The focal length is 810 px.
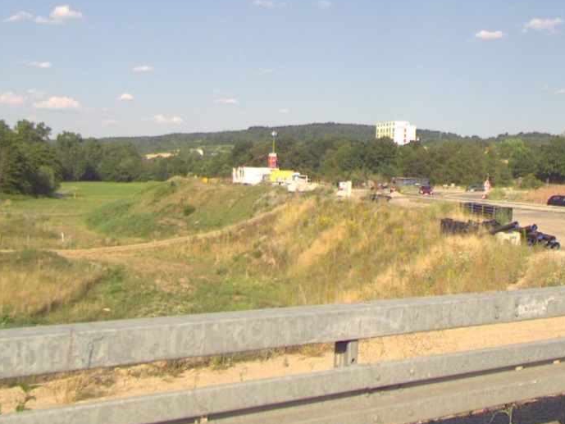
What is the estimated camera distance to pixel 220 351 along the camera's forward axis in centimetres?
4114

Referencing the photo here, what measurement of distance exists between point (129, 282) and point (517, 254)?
1553 inches

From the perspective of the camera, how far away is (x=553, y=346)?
1147 cm

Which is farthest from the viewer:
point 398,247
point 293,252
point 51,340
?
point 293,252

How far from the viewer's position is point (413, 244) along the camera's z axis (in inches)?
1821

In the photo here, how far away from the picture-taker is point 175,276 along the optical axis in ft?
220

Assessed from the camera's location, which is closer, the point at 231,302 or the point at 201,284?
the point at 231,302

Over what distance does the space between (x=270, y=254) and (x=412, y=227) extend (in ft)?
60.5

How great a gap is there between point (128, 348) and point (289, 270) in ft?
115

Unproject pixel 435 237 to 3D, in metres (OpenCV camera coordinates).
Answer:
(8.25, 1.30, 43.85)

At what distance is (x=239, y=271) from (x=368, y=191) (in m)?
17.1

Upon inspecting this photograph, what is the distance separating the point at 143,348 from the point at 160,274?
32464 mm

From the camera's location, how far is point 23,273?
213 ft

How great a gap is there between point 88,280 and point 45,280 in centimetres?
413

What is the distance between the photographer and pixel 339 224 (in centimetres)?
7311

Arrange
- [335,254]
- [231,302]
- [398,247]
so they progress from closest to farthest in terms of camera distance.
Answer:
[398,247] < [231,302] < [335,254]

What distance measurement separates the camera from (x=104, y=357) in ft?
109

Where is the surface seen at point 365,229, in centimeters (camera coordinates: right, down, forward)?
(652, 131, 6378)

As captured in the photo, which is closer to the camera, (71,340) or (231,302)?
(71,340)

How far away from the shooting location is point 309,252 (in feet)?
232

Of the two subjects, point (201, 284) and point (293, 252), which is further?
point (293, 252)

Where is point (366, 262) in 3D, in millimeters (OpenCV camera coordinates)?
(5537, 3132, 53049)

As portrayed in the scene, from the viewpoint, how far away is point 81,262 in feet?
249
